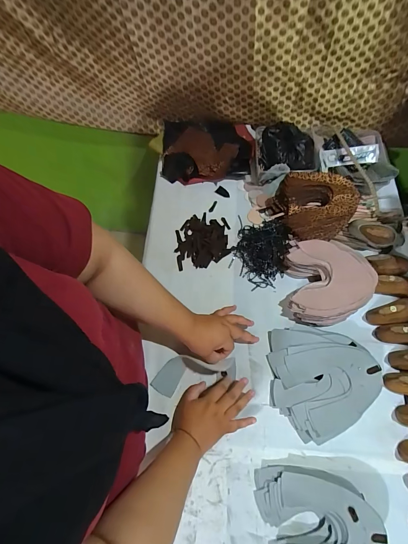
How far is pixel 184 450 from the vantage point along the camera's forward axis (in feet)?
1.538

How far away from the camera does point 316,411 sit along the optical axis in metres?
0.551

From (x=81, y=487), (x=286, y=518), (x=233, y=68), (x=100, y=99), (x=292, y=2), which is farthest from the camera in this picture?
(x=100, y=99)

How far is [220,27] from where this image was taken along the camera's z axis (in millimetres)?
647

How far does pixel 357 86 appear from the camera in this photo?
74.5 cm

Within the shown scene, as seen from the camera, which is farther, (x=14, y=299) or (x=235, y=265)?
(x=235, y=265)

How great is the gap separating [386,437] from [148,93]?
1.057m

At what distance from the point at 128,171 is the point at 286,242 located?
838mm

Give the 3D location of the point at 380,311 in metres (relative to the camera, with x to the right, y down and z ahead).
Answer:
(0.391, 0.089, 0.622)

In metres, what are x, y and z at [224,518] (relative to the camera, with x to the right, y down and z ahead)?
(0.037, 0.444, 0.506)

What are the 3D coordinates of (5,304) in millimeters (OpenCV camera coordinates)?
(-151, 25, 214)

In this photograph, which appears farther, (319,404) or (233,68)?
(233,68)

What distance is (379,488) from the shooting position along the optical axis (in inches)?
20.77

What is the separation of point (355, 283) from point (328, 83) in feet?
1.782

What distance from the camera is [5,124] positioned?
1.097 meters

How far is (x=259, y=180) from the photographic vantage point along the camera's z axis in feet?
2.554

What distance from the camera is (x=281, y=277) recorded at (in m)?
0.694

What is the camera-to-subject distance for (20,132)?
1.125 metres

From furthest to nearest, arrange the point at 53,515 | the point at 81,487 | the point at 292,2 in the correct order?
the point at 292,2 > the point at 81,487 > the point at 53,515

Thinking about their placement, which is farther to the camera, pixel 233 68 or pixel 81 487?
pixel 233 68

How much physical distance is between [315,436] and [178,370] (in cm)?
30.2

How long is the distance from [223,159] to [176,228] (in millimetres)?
240

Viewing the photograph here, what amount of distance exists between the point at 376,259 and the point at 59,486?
0.726 m
